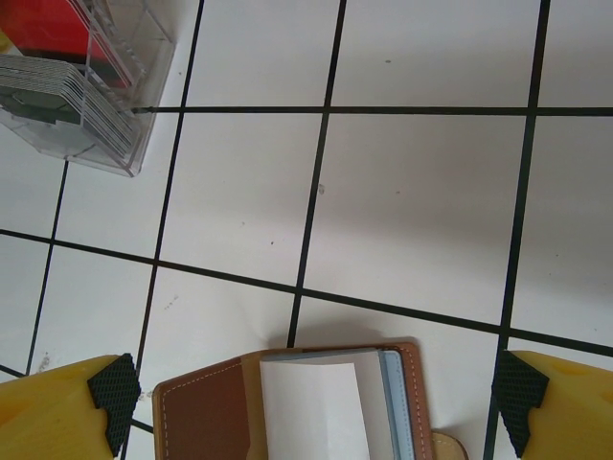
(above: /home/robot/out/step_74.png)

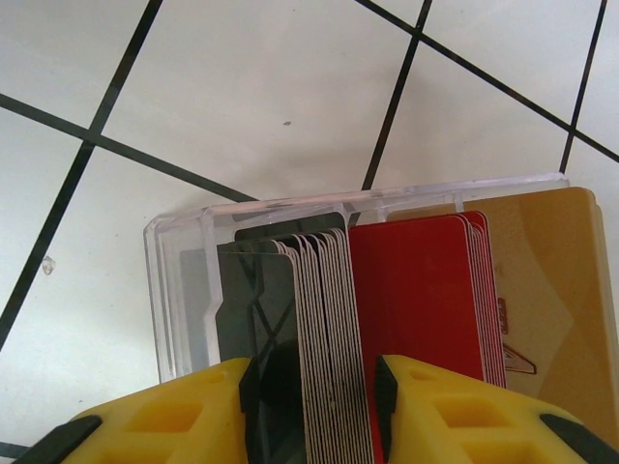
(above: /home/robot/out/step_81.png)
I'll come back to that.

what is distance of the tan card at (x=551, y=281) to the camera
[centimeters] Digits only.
11.1
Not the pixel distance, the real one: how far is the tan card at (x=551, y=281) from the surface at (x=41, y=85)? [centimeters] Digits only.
17.1
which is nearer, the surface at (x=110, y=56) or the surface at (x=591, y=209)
surface at (x=591, y=209)
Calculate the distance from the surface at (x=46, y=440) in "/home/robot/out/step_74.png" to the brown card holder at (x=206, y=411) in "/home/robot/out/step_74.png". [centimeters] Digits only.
10.4
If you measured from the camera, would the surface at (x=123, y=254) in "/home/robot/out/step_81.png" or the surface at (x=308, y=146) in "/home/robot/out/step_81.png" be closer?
surface at (x=123, y=254) in "/home/robot/out/step_81.png"
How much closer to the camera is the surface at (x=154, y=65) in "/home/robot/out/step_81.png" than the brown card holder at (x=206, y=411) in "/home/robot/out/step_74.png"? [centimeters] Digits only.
2.5
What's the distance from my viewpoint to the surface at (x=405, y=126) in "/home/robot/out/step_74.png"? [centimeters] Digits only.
19.2
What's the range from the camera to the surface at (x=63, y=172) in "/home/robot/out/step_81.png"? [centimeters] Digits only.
12.4
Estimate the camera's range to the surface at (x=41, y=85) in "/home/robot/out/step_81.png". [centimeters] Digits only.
12.3
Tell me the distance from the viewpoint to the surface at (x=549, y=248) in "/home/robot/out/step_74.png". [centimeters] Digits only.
16.4
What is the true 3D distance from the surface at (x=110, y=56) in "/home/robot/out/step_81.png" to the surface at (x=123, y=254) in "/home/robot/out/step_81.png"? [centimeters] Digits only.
6.8
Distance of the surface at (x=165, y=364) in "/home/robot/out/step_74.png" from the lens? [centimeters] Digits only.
23.0
